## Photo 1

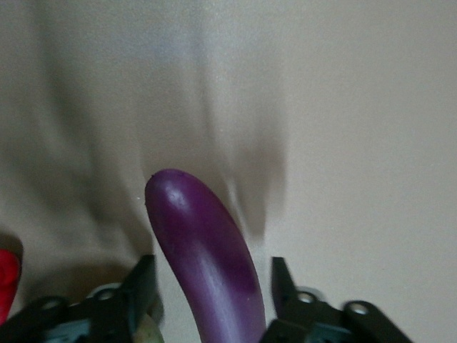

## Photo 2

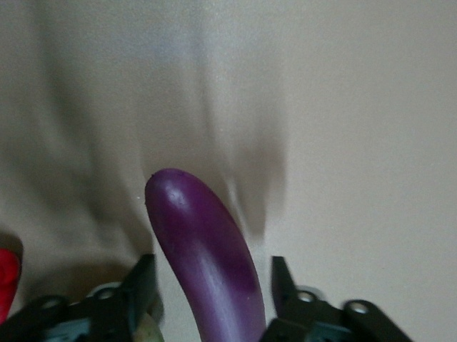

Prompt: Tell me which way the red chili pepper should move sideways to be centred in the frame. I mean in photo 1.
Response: right

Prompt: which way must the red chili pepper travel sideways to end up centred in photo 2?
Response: right

